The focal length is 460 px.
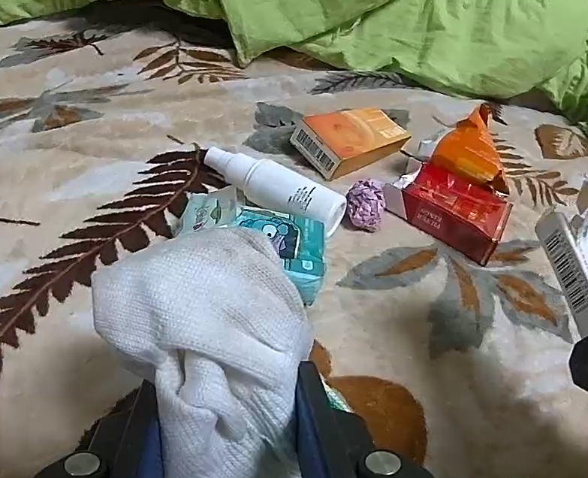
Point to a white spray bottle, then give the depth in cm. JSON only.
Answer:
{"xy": [280, 188], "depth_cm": 28.0}

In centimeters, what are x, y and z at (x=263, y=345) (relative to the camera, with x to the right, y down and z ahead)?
(-0.6, 2.3, 9.9)

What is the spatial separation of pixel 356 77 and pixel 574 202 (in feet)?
0.94

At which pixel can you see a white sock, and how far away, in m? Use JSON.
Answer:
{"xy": [212, 327], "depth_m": 0.096}

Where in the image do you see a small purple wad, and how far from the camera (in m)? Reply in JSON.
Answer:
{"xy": [366, 204], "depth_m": 0.294}

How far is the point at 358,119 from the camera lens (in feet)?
1.21

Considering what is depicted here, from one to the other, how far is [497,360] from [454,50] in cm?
47.4

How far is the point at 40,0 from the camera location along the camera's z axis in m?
0.50

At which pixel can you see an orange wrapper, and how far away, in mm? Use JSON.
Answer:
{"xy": [468, 150], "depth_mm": 328}

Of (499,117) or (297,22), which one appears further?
(499,117)

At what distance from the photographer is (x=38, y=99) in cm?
36.5

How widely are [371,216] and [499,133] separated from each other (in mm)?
300

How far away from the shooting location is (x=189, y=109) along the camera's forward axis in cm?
38.0

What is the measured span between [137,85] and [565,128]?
57.8 cm

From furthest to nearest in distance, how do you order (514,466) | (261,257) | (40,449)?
(514,466) → (40,449) → (261,257)

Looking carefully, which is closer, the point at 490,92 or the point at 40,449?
the point at 40,449

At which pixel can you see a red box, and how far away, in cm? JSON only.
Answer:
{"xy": [453, 210], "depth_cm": 30.0}

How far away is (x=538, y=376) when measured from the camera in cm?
22.2

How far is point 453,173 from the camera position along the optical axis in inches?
13.06

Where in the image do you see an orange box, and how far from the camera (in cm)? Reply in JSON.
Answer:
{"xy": [351, 143], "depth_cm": 33.9}

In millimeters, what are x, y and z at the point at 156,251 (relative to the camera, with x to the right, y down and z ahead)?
(-32, 3, 103)

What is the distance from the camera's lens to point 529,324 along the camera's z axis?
0.26 meters

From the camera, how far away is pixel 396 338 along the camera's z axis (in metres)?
0.23
